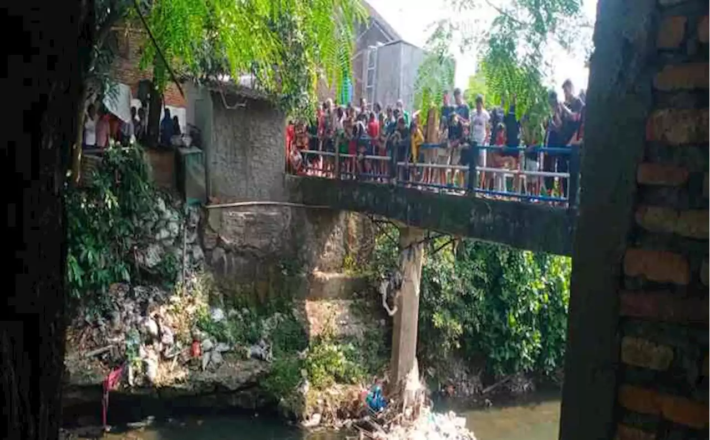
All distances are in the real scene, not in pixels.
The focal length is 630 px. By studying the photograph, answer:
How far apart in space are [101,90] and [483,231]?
6295 millimetres

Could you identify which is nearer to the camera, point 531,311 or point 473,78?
point 473,78

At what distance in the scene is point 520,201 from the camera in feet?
23.6

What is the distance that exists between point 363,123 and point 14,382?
1070 cm

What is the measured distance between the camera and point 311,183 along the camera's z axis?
11930 millimetres

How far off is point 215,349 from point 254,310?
1.29 meters

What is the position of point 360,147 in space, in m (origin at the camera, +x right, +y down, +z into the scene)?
(0.09, -1.28, 11.05)

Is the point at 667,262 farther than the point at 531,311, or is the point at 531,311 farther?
the point at 531,311

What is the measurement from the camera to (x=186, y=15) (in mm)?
2857

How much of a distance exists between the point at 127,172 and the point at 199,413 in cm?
416

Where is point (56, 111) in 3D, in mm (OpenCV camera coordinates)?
(-588, -215, 1234)

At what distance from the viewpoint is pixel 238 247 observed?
466 inches

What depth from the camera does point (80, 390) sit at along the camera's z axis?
9.37 m

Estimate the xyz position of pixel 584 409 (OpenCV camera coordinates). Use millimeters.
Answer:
(695, 573, 1895)

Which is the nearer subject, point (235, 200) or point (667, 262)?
point (667, 262)

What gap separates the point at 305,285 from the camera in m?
12.1

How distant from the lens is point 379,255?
42.1 feet

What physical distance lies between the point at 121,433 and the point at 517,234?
6.54m

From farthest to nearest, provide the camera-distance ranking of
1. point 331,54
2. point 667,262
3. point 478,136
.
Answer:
point 478,136 > point 331,54 > point 667,262

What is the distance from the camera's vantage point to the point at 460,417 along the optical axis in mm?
11555

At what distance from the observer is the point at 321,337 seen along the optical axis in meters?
11.8

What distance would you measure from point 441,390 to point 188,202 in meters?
6.18

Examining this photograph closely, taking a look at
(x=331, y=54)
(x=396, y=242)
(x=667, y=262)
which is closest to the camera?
(x=667, y=262)
